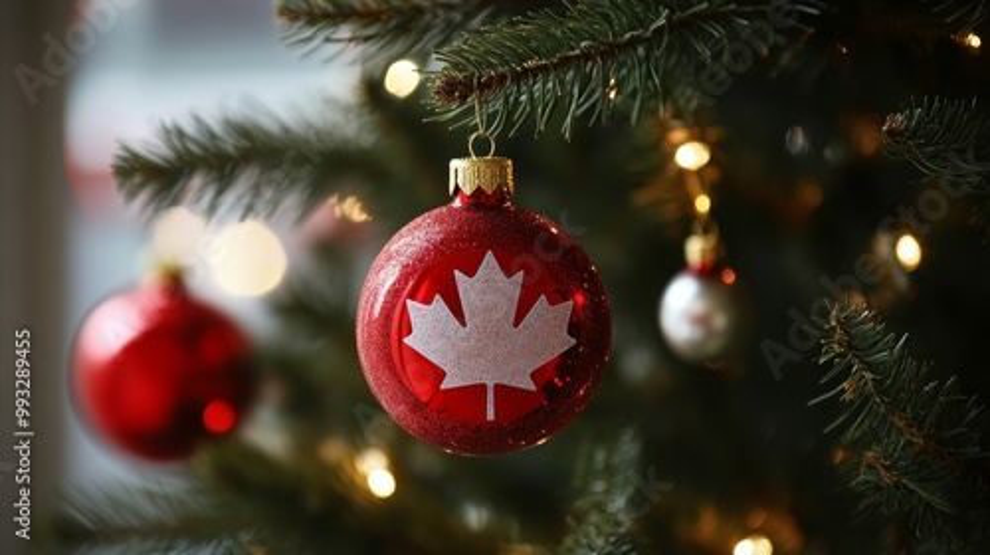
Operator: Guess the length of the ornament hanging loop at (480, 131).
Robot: 0.8 inches
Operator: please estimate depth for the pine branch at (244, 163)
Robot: 28.5 inches
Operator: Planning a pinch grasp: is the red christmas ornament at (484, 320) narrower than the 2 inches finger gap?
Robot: no
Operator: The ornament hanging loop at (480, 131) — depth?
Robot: 21.4 inches
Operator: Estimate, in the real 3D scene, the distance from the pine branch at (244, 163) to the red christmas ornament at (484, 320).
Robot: 9.0 inches
